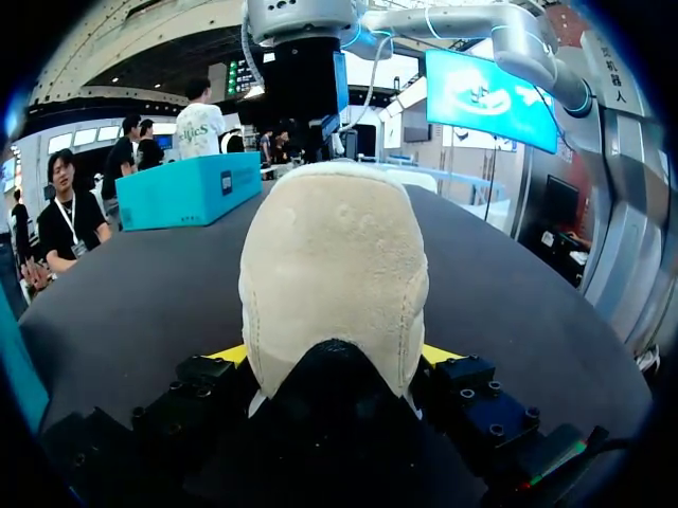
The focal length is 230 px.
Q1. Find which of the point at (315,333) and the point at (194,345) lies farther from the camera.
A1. the point at (194,345)

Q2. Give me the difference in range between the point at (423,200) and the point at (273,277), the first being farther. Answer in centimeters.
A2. 57.0 centimetres

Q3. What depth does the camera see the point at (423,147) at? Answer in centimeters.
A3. 491.8 centimetres

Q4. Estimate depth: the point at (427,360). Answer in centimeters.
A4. 8.9 centimetres

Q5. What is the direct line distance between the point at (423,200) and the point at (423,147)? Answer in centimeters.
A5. 539.2 centimetres

